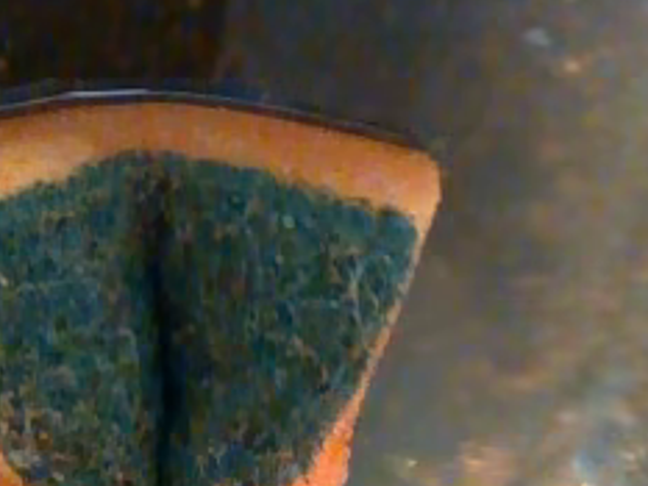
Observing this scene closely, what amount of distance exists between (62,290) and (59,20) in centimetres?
3.1

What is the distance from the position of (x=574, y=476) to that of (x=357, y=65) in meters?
0.061

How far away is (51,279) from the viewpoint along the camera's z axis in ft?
0.271

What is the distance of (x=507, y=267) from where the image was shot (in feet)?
0.378

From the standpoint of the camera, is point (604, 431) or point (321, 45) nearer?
point (321, 45)

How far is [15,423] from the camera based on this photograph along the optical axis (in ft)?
0.265

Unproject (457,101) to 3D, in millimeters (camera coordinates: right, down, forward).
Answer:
(15, -16, 108)

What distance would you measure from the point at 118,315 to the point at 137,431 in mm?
11

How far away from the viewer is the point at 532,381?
0.393ft

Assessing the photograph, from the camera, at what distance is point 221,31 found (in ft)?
0.326

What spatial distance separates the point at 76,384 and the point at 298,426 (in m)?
0.022

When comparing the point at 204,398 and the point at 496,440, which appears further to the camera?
the point at 496,440

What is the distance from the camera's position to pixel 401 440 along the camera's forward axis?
11.7cm

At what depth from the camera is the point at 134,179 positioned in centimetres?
8.6

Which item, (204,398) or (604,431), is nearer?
(204,398)

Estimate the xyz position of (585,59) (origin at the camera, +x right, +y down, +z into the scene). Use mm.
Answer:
(29, -21, 111)

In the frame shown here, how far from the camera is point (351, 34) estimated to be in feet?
0.339

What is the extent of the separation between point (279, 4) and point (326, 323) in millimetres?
36

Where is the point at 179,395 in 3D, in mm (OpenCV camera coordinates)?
(-14, 15, 86)

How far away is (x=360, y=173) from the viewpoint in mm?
92
